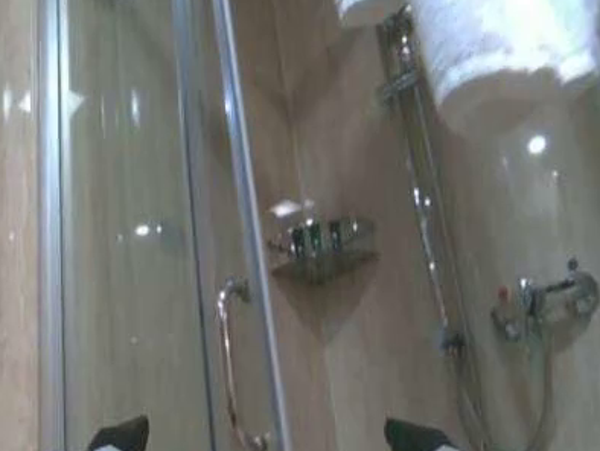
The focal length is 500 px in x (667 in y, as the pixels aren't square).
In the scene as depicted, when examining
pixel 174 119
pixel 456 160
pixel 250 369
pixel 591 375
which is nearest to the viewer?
pixel 250 369

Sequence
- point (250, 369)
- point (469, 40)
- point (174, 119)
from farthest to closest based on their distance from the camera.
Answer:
point (174, 119)
point (250, 369)
point (469, 40)

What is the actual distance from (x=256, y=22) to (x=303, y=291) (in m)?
0.73

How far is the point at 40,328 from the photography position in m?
0.82

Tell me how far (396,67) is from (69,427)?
3.642 feet

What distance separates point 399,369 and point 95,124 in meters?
0.88

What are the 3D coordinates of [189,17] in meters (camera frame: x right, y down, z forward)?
(-0.158, -0.221, 0.707)

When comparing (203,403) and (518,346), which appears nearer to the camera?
(203,403)

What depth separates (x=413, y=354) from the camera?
131.2 centimetres

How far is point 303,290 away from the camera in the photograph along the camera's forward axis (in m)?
1.51

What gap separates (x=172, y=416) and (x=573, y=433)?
0.85 meters

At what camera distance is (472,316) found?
4.043 feet

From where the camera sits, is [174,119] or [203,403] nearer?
[203,403]

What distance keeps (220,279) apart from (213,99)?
0.19 metres

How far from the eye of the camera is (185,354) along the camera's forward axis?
2.038 ft

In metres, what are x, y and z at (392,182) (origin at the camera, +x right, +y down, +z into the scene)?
(0.252, -0.090, 1.436)

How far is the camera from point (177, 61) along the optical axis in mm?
680

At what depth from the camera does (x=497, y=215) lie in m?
1.23

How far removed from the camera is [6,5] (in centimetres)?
95.8

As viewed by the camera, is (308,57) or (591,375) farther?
(308,57)

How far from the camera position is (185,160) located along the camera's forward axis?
66.6 centimetres

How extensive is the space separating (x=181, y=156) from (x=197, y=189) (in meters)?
0.06

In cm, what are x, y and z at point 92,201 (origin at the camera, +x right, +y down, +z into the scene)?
(-36.9, -3.3, 85.1)
